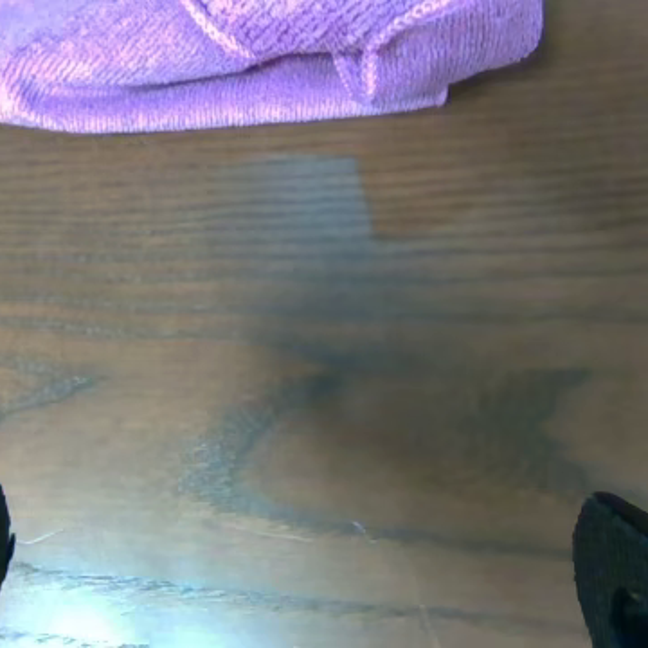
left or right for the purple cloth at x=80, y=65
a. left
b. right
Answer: a
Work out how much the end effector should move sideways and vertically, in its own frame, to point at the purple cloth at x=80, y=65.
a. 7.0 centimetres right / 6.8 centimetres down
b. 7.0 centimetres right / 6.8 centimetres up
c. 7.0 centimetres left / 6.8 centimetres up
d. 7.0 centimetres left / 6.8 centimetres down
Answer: c
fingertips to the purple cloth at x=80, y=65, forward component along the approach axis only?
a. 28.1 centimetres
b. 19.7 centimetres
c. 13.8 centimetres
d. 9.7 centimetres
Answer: c
